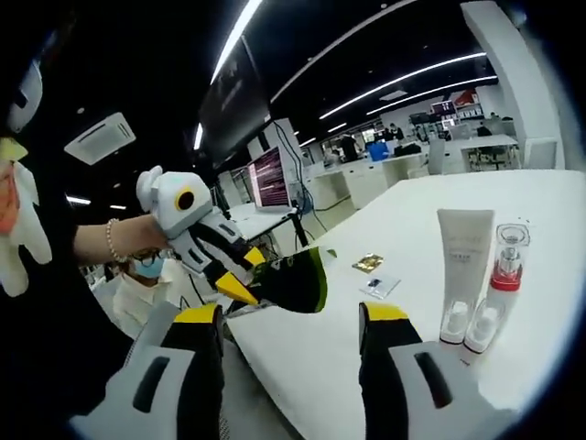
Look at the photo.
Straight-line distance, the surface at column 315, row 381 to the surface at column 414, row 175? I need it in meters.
Just about 2.654m.

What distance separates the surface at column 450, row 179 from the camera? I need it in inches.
Close to 28.4in.

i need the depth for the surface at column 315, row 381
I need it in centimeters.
Close to 20.3cm.

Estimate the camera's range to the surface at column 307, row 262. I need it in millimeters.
The camera is 150mm from the surface at column 307, row 262.

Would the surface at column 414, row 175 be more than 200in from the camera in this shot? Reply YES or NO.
NO

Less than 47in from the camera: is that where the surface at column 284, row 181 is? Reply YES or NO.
YES

